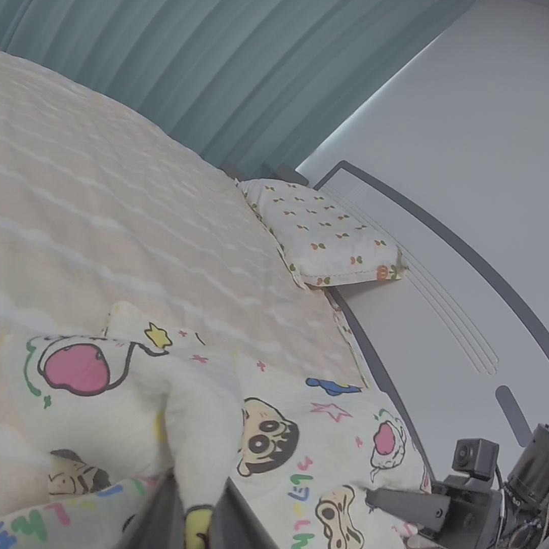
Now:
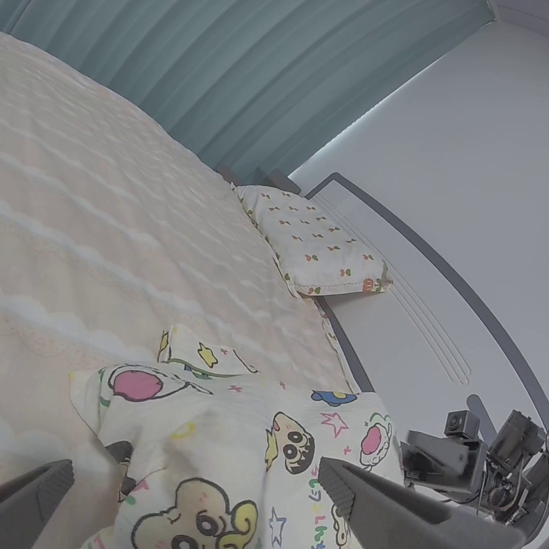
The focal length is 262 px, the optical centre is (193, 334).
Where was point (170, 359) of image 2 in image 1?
[105, 337]
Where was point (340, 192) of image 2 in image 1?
[349, 180]
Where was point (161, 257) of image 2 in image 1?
[125, 241]
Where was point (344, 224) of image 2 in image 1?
[354, 211]
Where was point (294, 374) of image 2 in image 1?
[287, 364]
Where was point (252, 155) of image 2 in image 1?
[257, 150]
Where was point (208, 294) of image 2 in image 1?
[180, 278]
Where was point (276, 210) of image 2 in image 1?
[280, 201]
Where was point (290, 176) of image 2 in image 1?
[298, 169]
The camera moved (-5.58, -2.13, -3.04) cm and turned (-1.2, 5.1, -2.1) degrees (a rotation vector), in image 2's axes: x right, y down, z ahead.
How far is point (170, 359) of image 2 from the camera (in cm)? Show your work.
Same point in image 1: (105, 337)
Lens distortion: small
Corrected for the turn = (105, 337) rotated by (1.2, -5.1, 2.1) degrees = (78, 328)
Parallax in x = 78 − 170 = -92 px
Pixels from centre = 78 − 193 = -115 px
Depth = (focal length × move right − pixels from centre × move ahead) / parallax = (262 × (-5.58) − (-115) × (-3.04)) / (-92) = (-1461.96 − 349.6) / (-92) = -1811.56 / (-92) = 19.7 cm
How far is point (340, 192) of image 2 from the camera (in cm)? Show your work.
Same point in image 1: (349, 180)
Lens distortion: too large to triangulate
Depth ≈ 104.0 cm
